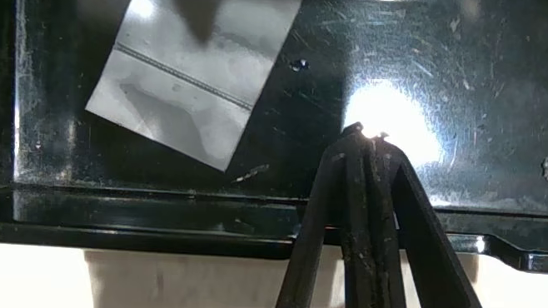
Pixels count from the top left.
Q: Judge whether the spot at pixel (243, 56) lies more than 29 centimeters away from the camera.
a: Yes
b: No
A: b
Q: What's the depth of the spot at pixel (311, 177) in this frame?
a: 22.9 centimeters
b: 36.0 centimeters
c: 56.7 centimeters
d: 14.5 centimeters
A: d
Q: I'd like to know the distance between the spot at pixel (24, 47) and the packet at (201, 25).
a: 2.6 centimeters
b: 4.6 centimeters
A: b
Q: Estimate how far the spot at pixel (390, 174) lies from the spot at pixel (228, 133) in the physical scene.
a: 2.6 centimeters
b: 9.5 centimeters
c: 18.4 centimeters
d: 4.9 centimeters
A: d
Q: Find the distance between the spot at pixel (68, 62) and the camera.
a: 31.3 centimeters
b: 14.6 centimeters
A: b
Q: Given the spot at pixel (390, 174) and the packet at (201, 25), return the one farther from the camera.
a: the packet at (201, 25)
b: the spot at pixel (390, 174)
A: a
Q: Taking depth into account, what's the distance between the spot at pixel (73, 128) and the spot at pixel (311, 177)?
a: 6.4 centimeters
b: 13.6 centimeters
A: a
